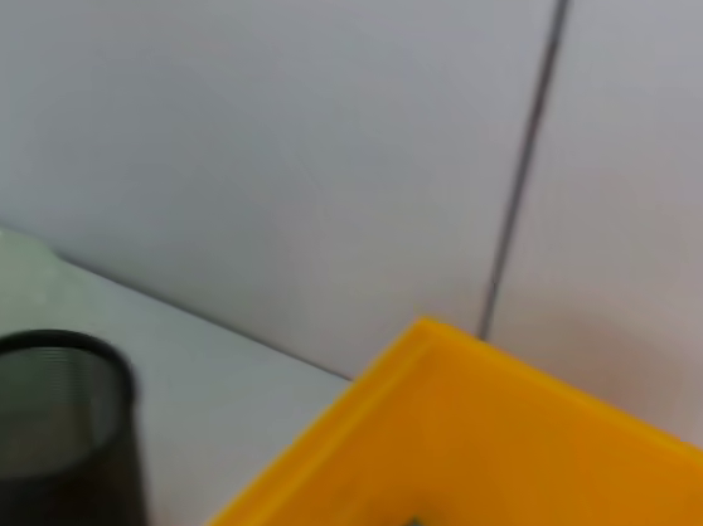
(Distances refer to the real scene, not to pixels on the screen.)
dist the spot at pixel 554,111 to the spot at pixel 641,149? 1.5 in
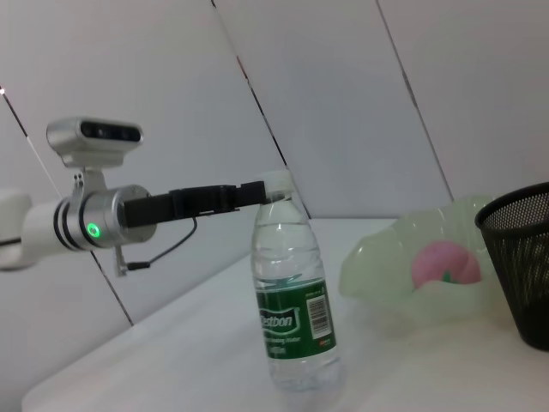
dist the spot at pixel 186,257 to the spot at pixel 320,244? 10.2 in
